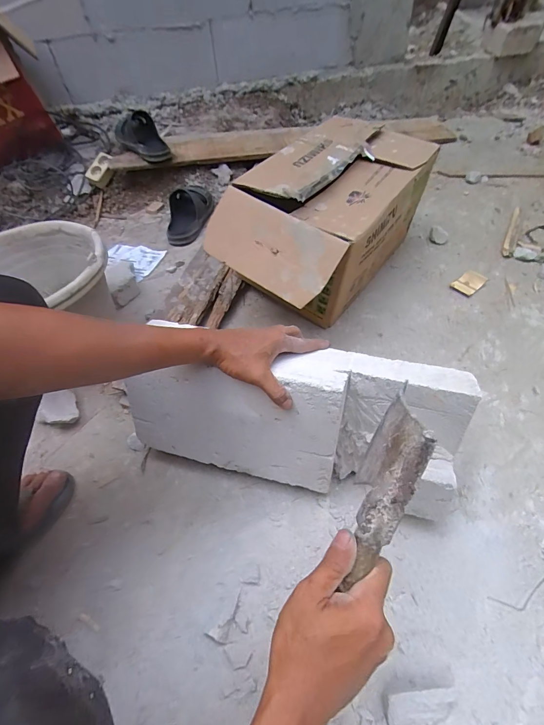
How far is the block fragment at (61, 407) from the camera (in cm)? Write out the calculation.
Edges: (38, 412), (79, 412)
Actual size ≈ 7.9 cm
Size in pixels = 79 − 38 = 41 px
Focal length ≈ 350 px
Distance = focal length × actual size / size in pixels = 350 × 7.9 / 41 = 67.4 cm
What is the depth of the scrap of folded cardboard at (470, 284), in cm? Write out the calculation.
Edges: (450, 287), (486, 278)
Actual size ≈ 9.1 cm
Size in pixels = √((486 − 450)² + (287 − 278)²) = 37 px
Distance = focal length × actual size / size in pixels = 350 × 9.1 / 37 = 86.1 cm
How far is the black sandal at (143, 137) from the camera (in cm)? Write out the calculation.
Edges: (130, 111), (160, 163)
Actual size ≈ 19.5 cm
Size in pixels = √((160 − 130)² + (163 − 111)²) = 60 px
Distance = focal length × actual size / size in pixels = 350 × 19.5 / 60 = 113.8 cm
